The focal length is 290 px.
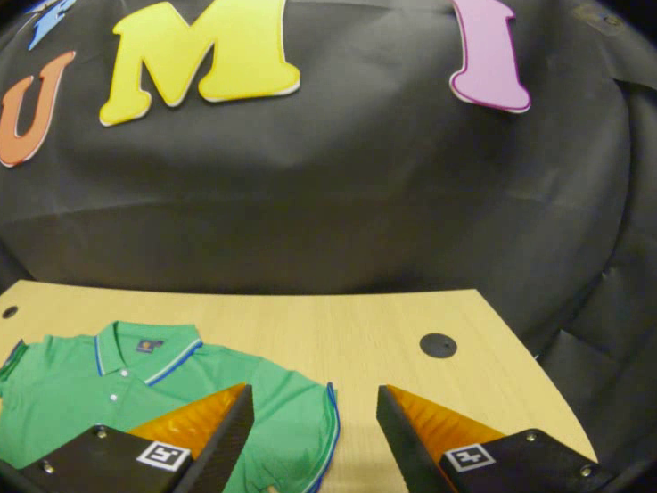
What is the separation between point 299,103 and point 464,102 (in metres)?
0.24

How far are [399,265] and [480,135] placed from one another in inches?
10.94

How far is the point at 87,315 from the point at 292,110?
51.7 centimetres

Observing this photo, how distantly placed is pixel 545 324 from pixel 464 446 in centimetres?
69.8

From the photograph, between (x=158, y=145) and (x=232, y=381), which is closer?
(x=232, y=381)

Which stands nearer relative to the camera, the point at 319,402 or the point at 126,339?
the point at 319,402

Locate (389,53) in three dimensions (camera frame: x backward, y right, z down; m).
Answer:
(-0.310, 0.089, -0.315)

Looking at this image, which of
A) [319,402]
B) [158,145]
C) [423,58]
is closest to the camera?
[319,402]

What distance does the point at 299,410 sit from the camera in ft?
0.83

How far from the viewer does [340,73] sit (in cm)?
32.6

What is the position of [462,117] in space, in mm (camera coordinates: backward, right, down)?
(-349, 198, -220)

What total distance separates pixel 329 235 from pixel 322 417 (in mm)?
290

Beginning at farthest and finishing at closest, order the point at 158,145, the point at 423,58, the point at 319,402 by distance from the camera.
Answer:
the point at 158,145 → the point at 423,58 → the point at 319,402

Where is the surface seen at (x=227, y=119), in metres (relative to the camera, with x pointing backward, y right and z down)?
(-0.350, -0.140, -0.206)

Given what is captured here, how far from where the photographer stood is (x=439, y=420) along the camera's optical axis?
0.09 m

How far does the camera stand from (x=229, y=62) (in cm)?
31.3

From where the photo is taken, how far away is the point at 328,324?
0.41 metres

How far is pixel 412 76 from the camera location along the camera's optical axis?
1.062 feet

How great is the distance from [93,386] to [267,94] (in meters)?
0.50

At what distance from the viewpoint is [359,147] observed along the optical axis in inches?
14.64

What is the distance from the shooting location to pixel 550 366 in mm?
540

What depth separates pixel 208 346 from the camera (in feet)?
1.11

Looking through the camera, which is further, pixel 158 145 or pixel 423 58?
pixel 158 145
